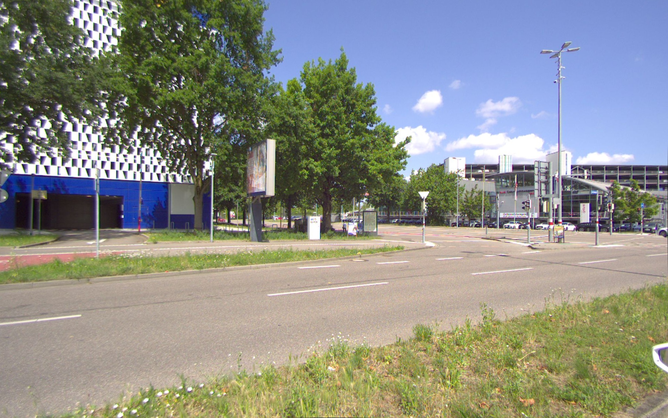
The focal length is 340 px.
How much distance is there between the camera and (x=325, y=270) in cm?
978

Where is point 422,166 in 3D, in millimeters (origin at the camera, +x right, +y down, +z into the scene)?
(19076, -9577, 76280)

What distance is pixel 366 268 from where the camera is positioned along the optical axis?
10326 millimetres

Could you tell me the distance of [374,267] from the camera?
10483 mm

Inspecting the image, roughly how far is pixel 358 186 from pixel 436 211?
46507 millimetres

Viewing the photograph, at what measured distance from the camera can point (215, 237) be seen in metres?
18.9

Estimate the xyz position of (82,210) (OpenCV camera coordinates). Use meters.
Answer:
(-28.01, -0.12, 37.80)

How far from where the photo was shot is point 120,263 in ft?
30.9

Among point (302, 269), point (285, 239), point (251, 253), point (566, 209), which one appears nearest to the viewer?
point (302, 269)

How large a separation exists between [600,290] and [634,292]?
3.28ft

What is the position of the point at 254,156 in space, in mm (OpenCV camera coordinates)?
(-4588, -2930, 19188)

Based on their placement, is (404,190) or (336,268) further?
(404,190)

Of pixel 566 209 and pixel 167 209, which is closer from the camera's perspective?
pixel 167 209

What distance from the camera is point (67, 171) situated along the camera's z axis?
37.2 meters

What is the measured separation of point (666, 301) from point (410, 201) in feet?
217

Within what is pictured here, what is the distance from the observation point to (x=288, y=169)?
88.6 feet

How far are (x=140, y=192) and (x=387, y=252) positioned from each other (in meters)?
28.2

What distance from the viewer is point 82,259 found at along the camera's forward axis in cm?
964

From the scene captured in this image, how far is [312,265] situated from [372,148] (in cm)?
1873

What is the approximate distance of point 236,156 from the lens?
73.3ft

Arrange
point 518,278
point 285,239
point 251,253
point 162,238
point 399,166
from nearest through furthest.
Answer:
point 518,278 → point 251,253 → point 162,238 → point 285,239 → point 399,166

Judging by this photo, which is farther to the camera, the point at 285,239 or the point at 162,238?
the point at 285,239

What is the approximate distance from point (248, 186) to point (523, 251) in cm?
1496
